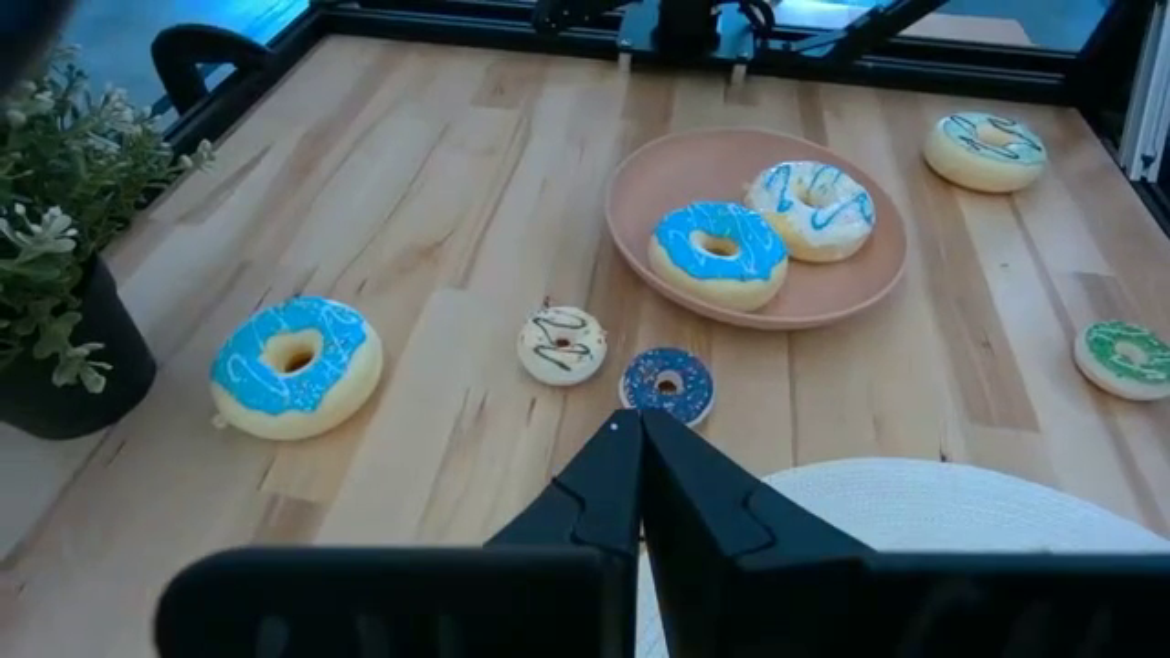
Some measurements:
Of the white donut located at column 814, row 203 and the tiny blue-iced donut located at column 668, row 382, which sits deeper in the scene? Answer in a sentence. The white donut is more distant.
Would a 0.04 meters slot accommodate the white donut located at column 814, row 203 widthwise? Nope.
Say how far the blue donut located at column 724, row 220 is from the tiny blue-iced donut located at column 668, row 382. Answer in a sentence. It's about 0.115 meters.
